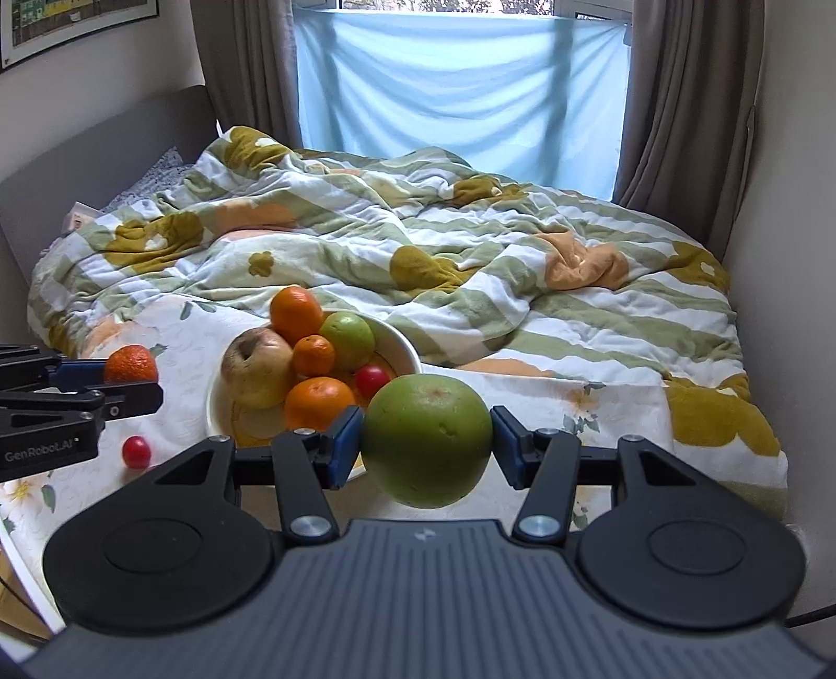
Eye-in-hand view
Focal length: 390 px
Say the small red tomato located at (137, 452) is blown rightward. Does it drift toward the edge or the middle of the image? the middle
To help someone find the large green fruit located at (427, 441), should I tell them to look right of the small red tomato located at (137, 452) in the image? yes
